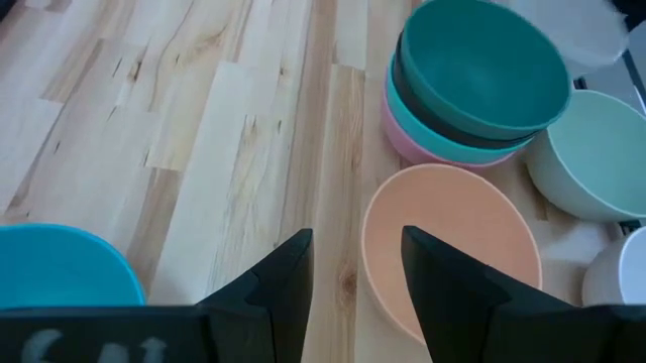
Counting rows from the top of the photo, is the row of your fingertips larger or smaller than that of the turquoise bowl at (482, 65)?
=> The row number is larger for the fingertips.
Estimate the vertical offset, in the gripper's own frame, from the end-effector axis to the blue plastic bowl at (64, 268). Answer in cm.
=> Move the gripper 7.9 centimetres down.
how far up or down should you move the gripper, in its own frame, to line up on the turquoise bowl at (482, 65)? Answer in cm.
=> Move 5.7 centimetres up.
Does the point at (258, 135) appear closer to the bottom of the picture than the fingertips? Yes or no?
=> No.
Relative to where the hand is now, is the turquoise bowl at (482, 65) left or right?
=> Right.
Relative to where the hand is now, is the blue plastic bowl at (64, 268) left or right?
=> Left.
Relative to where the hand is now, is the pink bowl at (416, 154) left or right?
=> Right.
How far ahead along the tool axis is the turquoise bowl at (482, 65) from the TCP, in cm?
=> Still 27.7 centimetres.
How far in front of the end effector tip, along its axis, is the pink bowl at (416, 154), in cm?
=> The pink bowl at (416, 154) is 22.0 centimetres ahead.
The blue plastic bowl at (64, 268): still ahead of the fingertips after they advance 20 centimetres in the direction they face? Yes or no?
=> No
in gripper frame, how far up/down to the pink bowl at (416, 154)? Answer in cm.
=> It's 2.8 centimetres down.
